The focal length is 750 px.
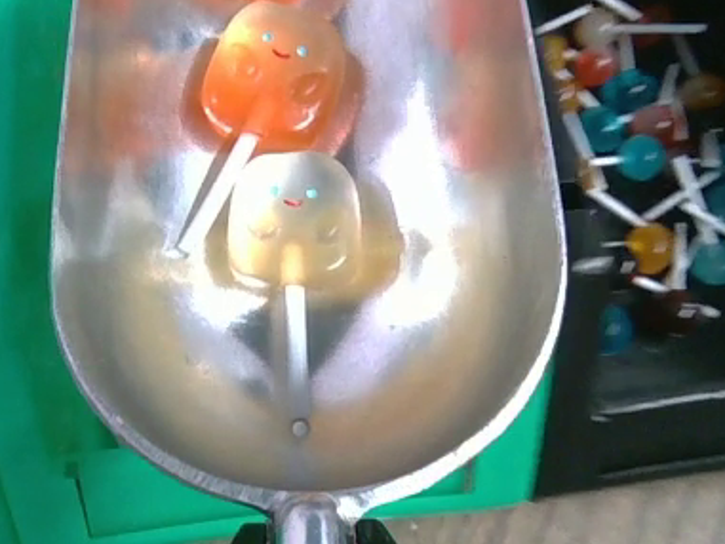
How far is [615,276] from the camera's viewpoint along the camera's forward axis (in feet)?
0.778

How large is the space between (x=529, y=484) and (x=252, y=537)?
0.366 feet

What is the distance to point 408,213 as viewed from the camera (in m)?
0.119

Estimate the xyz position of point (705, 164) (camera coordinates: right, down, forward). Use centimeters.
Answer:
(11.3, -3.6, 25.6)

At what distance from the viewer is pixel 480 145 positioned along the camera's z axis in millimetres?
118

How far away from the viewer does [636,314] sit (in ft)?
0.774

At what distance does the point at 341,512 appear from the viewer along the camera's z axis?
7.8cm

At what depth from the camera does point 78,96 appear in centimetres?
11.0

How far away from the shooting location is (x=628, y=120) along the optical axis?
263 mm

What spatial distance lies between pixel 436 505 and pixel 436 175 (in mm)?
95

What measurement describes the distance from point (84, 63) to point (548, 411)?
12.1 cm

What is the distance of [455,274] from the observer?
111 mm

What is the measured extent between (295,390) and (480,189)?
0.041 metres

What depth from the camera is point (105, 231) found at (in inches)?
4.13

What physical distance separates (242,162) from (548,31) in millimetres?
186

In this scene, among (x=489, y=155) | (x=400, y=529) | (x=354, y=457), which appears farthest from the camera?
(x=400, y=529)

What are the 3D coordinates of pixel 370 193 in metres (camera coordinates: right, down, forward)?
(0.001, -0.013, 0.123)

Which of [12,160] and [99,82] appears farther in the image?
[12,160]

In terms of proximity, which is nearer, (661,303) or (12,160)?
(12,160)

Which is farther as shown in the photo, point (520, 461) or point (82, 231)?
point (520, 461)

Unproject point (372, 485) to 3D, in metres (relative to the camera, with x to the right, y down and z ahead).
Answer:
(0.001, 0.024, 0.084)

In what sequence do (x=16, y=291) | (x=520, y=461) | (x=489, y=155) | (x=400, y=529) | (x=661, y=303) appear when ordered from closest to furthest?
(x=489, y=155), (x=16, y=291), (x=520, y=461), (x=400, y=529), (x=661, y=303)

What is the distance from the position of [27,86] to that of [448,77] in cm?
10.0
